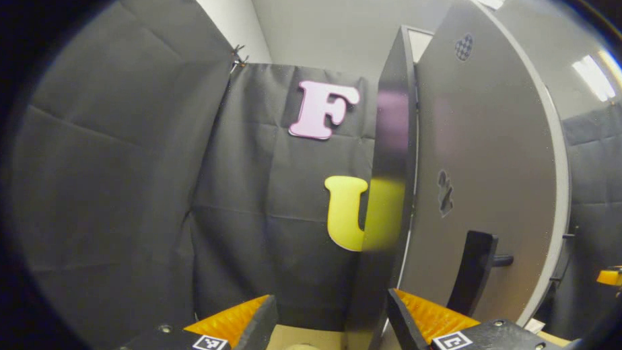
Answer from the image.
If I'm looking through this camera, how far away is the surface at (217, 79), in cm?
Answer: 87.5 centimeters
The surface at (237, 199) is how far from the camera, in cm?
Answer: 83.2 centimeters
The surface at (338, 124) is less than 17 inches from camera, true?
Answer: no
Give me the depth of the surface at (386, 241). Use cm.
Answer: 37.9 centimeters
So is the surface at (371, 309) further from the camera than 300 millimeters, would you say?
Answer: yes
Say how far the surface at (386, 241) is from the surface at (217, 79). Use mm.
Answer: 1029 millimeters
